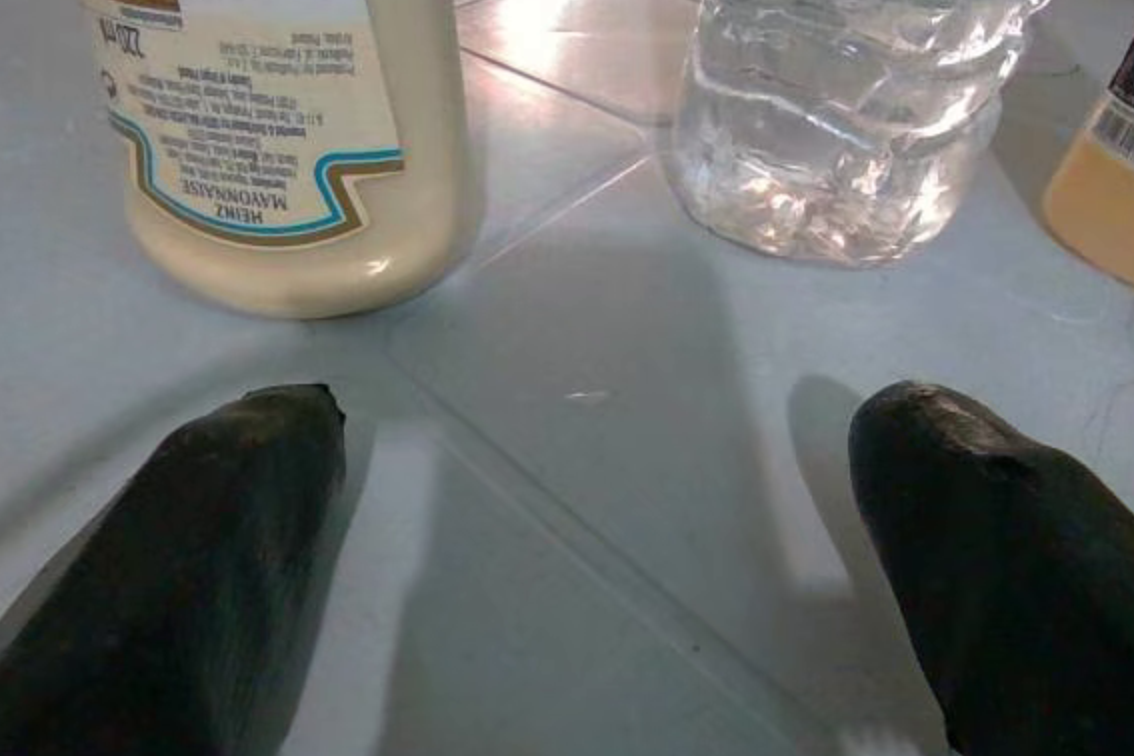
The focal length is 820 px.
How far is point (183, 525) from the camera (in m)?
0.066
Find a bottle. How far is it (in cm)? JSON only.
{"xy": [281, 55], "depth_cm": 10.3}
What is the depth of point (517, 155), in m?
0.187
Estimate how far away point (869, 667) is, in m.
0.095
